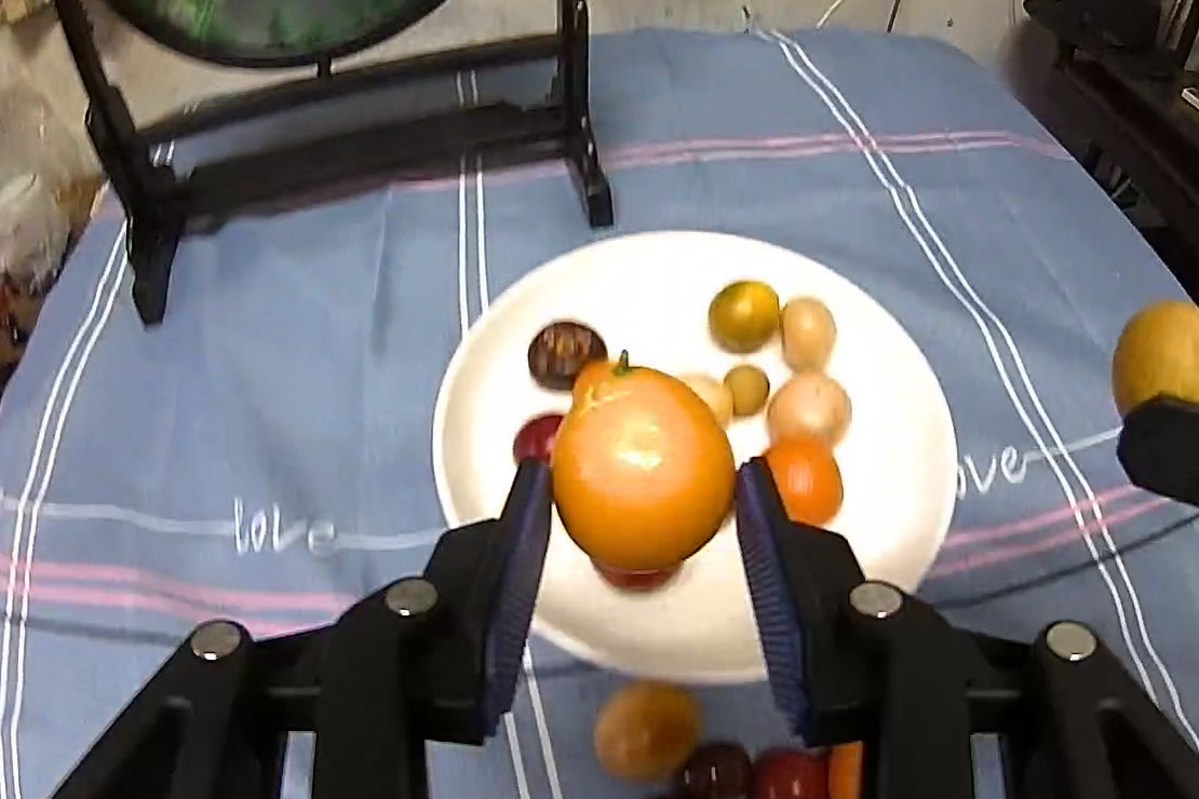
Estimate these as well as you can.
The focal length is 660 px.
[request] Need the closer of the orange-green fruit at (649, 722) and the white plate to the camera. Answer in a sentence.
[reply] The orange-green fruit is the nearer one.
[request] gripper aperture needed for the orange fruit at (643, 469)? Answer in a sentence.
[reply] I'd estimate 3.4 centimetres.
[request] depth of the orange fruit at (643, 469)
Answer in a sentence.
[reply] I'd estimate 11.0 centimetres.
